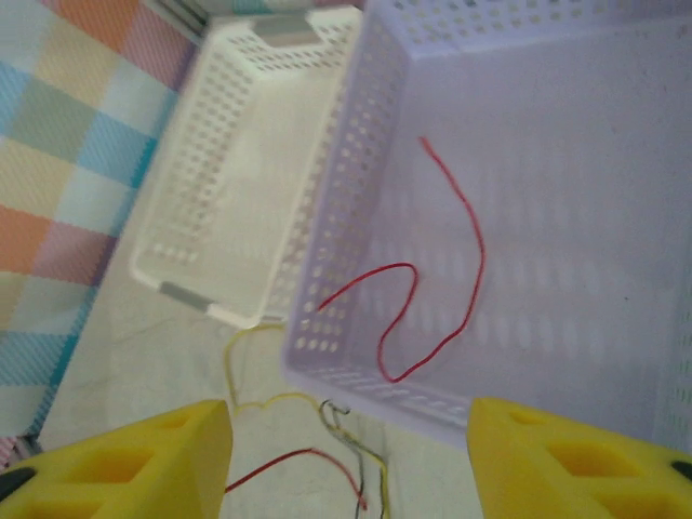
estimated 3D distance, point (193, 416) to point (97, 116):
68 cm.
range point (494, 267) to point (182, 311):
38 cm.
spatial distance point (543, 301) to point (230, 361):
32 cm.
shallower of point (193, 416) and point (97, 116):
Point (193, 416).
